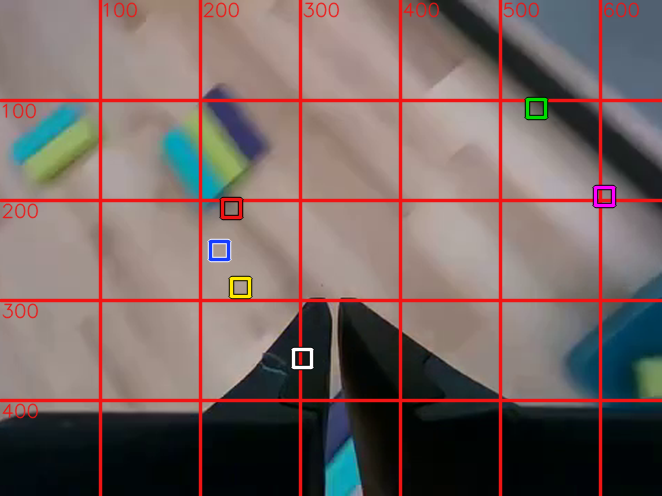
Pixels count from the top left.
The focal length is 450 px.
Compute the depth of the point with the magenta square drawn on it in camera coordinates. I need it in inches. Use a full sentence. The point with the magenta square drawn on it appears at a camera distance of 13.2 inches.
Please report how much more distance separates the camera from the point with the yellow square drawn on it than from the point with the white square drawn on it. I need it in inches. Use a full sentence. Subtracting the depth of the point with the white square drawn on it from that of the point with the yellow square drawn on it gives 11.3 inches.
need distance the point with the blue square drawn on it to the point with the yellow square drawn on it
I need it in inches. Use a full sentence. The actual distance between the point with the blue square drawn on it and the point with the yellow square drawn on it is close to 1.4 inches.
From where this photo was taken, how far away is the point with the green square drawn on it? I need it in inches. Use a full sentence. As far as I can tell, the point with the green square drawn on it is 14.0 inches from the camera.
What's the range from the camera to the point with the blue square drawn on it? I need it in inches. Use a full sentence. The distance between the lens and the point with the blue square drawn on it is 14.5 inches.
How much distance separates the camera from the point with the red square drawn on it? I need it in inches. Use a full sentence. As far as I can tell, the point with the red square drawn on it is 14.7 inches from the camera.
